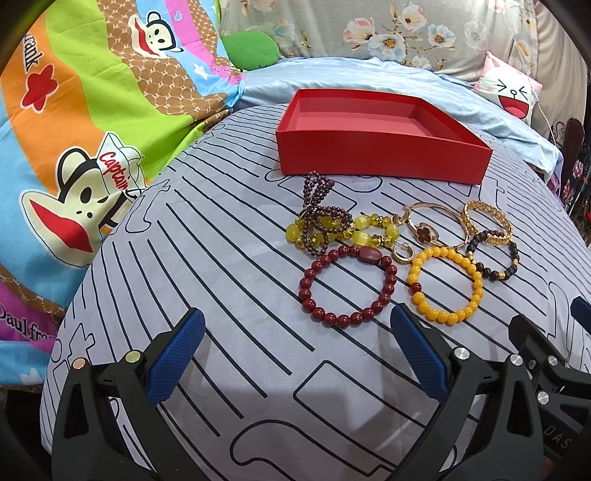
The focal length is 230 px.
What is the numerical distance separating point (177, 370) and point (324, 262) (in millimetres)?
111

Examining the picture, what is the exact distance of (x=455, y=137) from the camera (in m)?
0.238

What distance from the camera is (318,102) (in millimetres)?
365

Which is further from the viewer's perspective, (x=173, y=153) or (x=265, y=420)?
(x=173, y=153)

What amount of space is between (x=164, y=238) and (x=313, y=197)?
0.450 ft

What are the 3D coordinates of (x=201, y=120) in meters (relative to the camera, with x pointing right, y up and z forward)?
(-0.194, 0.245, 0.393)

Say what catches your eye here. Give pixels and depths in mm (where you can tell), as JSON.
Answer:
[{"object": "colourful cartoon quilt", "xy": [74, 129]}, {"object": "purple bead strand", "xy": [319, 207]}, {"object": "empty red box", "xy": [380, 153], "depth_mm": 197}, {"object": "thin gold bangle", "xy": [428, 229]}, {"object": "light blue blanket", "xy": [369, 74], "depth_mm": 616}, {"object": "pale yellow bead bracelet", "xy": [361, 238]}]

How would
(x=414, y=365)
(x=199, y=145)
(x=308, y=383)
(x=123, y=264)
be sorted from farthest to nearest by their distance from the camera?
1. (x=199, y=145)
2. (x=123, y=264)
3. (x=308, y=383)
4. (x=414, y=365)

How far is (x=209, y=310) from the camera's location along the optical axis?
136mm

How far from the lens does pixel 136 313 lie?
0.435 feet

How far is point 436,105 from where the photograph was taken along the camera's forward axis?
1.432 feet

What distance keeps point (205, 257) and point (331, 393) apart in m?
0.129

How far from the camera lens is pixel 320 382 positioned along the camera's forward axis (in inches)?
4.04

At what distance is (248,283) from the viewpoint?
14.9cm

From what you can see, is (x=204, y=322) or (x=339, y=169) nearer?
(x=204, y=322)

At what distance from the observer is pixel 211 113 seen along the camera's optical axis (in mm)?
413

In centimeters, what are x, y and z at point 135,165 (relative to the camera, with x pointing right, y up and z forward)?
(-25.4, 11.8, 28.2)

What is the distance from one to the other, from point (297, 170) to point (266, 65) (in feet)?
3.497
